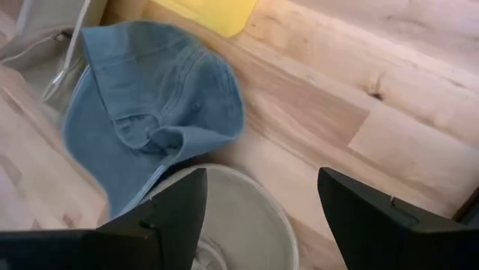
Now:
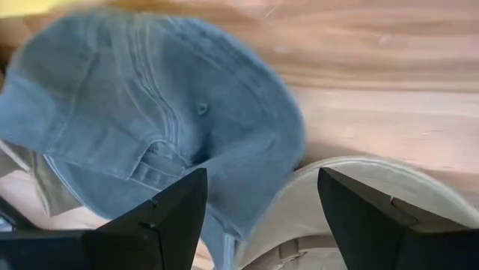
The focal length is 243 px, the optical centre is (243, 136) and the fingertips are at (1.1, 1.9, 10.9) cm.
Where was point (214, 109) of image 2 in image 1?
[202, 108]
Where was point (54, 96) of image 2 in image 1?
[128, 48]
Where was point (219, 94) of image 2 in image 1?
[210, 104]
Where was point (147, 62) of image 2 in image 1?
[192, 64]
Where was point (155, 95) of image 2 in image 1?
[180, 83]
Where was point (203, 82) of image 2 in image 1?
[208, 93]
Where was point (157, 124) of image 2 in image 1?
[161, 103]
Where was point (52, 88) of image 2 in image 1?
[130, 45]
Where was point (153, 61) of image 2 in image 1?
[195, 66]
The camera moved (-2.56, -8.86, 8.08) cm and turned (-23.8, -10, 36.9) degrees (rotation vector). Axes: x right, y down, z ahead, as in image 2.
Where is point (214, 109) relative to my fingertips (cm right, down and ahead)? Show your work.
In image 1: (202, 108)
Lens distortion: small
Without the rotation = (202, 108) rotated by (23.8, 10, -36.9) degrees = (197, 25)
Parallax in y = 25 − 109 = -84 px
Pixels from centre = 25 − 136 = -111 px
Depth = (focal length × move down − pixels from centre × move ahead) / parallax = (243 × (-8.86) − (-111) × 8.08) / (-84) = (-2152.98 − (-896.88)) / (-84) = -1256.1 / (-84) = 15.0 cm
Right of the camera = (x − centre x) × depth / focal length = (214 − 243) × 15.0 / 243 = -1.8 cm
Down from the camera = (y − centre y) × depth / focal length = (109 − 136) × 15.0 / 243 = -1.7 cm
Offset = (right, down, depth) − fingertips = (-1.8, -1.7, 15.0) − (1.1, 1.9, 10.9) = (-2.9, -3.6, 4.1) cm
Would closing now pinch that exact spot? no
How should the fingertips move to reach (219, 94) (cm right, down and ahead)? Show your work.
In image 1: (210, 104)
Lens distortion: small
Without the rotation = (210, 104) rotated by (23.8, 10, -36.9) degrees = (200, 15)
Parallax in y = 15 − 94 = -79 px
Pixels from centre = 15 − 136 = -121 px
Depth = (focal length × move down − pixels from centre × move ahead) / parallax = (243 × (-8.86) − (-121) × 8.08) / (-79) = (-2152.98 − (-977.68)) / (-79) = -1175.3 / (-79) = 14.9 cm
Right of the camera = (x − centre x) × depth / focal length = (219 − 243) × 14.9 / 243 = -1.5 cm
Down from the camera = (y − centre y) × depth / focal length = (94 − 136) × 14.9 / 243 = -2.6 cm
Offset = (right, down, depth) − fingertips = (-1.5, -2.6, 14.9) − (1.1, 1.9, 10.9) = (-2.6, -4.5, 4.0) cm
Would closing now pinch that exact spot? no
